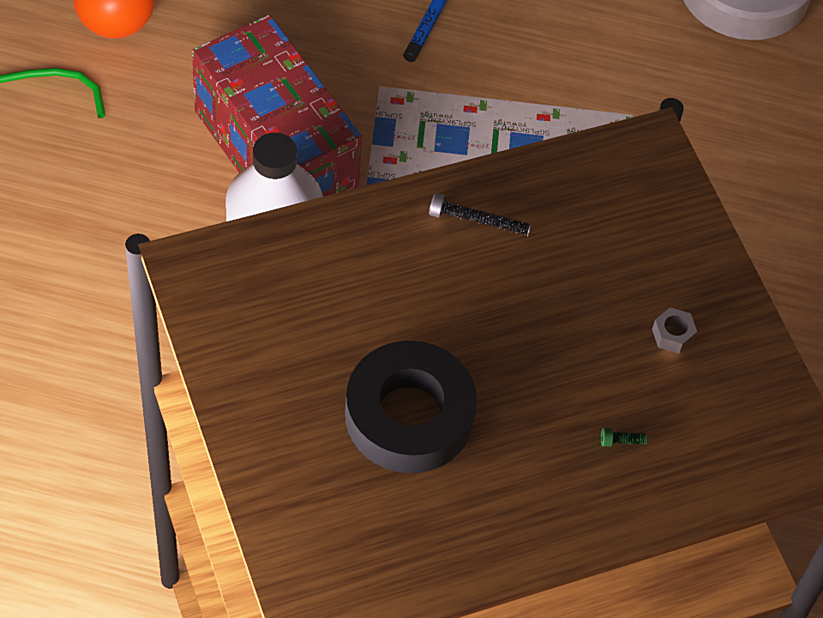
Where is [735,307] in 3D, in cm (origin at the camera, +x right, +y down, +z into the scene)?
(16.9, -0.1, 105.0)

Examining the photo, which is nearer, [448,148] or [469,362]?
[469,362]

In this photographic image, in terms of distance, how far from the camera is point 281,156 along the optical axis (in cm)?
136.5

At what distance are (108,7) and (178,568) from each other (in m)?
0.483

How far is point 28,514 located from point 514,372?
1.763 feet

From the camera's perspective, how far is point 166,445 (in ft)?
4.051

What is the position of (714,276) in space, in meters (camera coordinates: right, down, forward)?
(0.160, -0.017, 1.059)

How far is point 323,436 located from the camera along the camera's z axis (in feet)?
3.265

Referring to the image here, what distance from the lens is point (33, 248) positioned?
1550 millimetres

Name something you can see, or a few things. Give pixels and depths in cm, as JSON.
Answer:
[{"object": "box", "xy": [273, 97], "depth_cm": 153.9}]

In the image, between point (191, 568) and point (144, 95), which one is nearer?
point (191, 568)

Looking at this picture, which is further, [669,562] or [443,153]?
[443,153]

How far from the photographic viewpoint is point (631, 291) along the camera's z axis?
41.38 inches

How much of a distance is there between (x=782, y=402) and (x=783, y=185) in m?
0.632

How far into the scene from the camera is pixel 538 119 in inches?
64.76

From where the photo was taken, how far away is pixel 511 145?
1.630m

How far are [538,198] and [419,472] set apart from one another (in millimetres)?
178

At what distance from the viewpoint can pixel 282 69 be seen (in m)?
1.554
